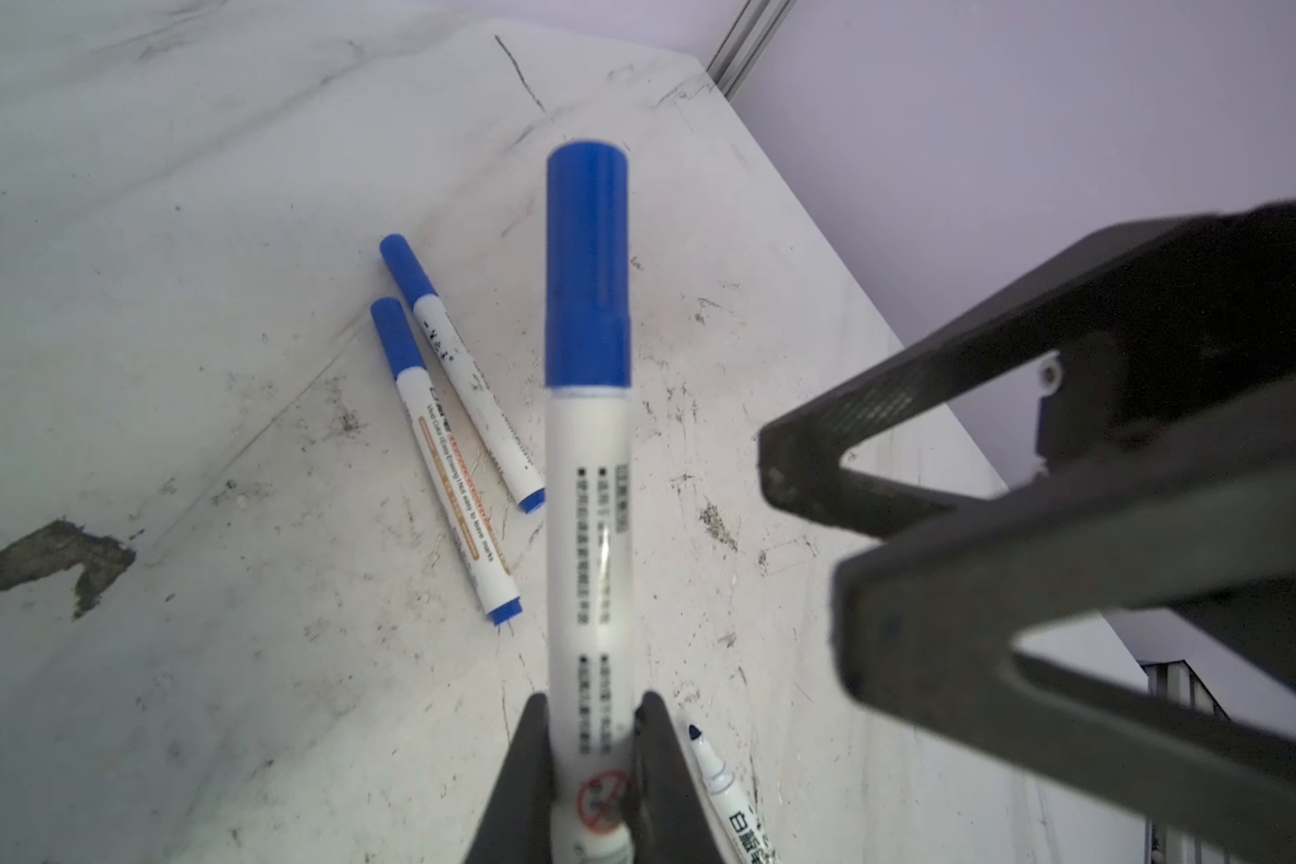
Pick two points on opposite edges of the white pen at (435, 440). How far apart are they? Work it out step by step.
Physical size ≈ 13.7 cm
Edge pixels: (378, 301), (508, 619)
Size in the image = √((508 − 378)² + (619 − 301)²) = 344 px
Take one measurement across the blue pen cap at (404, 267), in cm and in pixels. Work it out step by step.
Physical size ≈ 3.3 cm
Edge pixels: (387, 237), (421, 296)
Size in the image = √((421 − 387)² + (296 − 237)²) = 68 px
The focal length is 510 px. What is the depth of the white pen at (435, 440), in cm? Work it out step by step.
Depth = focal length × physical size ÷ size in the image = 510 × 13.7 ÷ 344 = 20.3 cm
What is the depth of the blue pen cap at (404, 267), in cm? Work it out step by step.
Depth = focal length × physical size ÷ size in the image = 510 × 3.3 ÷ 68 = 24.8 cm
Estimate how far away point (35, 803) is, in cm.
12.8
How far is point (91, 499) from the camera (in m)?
0.158
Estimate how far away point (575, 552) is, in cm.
7.5
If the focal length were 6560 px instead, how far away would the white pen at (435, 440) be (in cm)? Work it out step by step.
Depth = focal length × physical size ÷ size in the image = 6560 × 13.7 ÷ 344 = 261.3 cm
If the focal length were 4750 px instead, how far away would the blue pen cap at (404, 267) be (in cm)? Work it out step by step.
Depth = focal length × physical size ÷ size in the image = 4750 × 3.3 ÷ 68 = 230.5 cm
